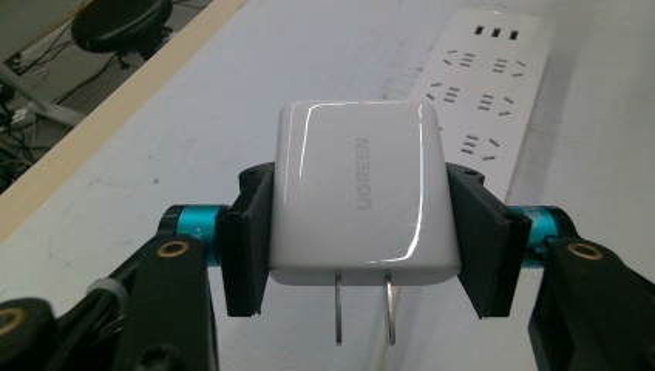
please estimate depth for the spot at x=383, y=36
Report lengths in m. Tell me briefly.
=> The distance between the lens and the spot at x=383, y=36 is 0.365 m.
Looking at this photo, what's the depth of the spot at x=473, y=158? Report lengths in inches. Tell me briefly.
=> The spot at x=473, y=158 is at a depth of 8.7 in.
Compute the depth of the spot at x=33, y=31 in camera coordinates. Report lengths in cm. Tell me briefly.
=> The camera is separated from the spot at x=33, y=31 by 166.3 cm.
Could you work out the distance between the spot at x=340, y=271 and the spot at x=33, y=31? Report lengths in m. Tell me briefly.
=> The spot at x=340, y=271 and the spot at x=33, y=31 sit about 2.293 m from each other.
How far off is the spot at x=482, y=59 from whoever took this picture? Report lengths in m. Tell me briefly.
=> From the viewpoint of this photo, the spot at x=482, y=59 is 0.271 m away.
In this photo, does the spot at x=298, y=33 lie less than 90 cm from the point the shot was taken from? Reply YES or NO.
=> YES
